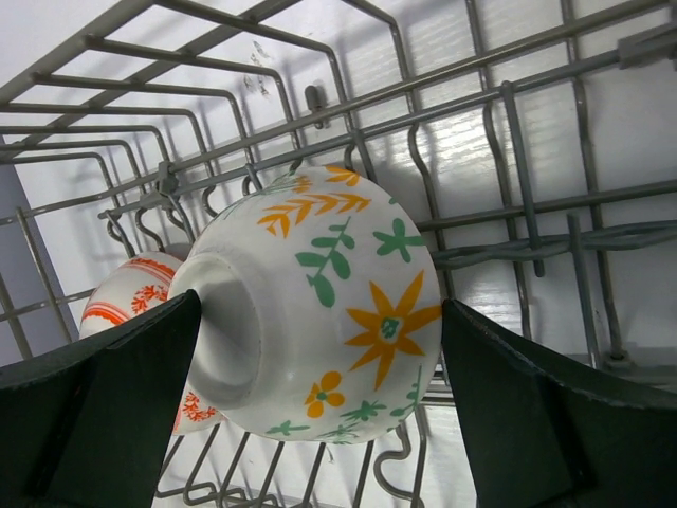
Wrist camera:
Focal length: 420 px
Straight-line distance, the flowered bowl seen at [360, 275] to the red-orange patterned bowl seen at [132, 291]: 144 mm.
In this image, the depth of the red-orange patterned bowl seen at [132, 291] is roughly 213 mm.
Between the surface at [442, 279] and the surface at [136, 144], the distance is 198 mm.
Going straight from the surface at [185, 180] to the surface at [531, 292] covers 191 mm.
